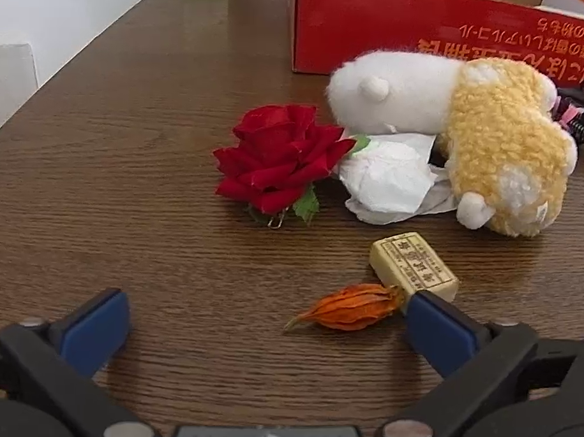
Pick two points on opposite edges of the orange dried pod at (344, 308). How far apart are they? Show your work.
Physical span ≈ 1.5 cm
Edges: (341, 288), (349, 331)
Span in pixels = √((349 − 341)² + (331 − 288)²) = 44 px
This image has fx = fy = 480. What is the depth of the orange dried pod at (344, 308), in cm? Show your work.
Depth = focal length × physical span ÷ span in pixels = 480 × 1.5 ÷ 44 = 16.4 cm
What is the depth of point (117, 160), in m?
0.245
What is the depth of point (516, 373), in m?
0.076
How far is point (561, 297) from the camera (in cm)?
17.0
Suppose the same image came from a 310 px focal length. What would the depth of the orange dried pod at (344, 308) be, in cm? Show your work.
Depth = focal length × physical span ÷ span in pixels = 310 × 1.5 ÷ 44 = 10.6 cm
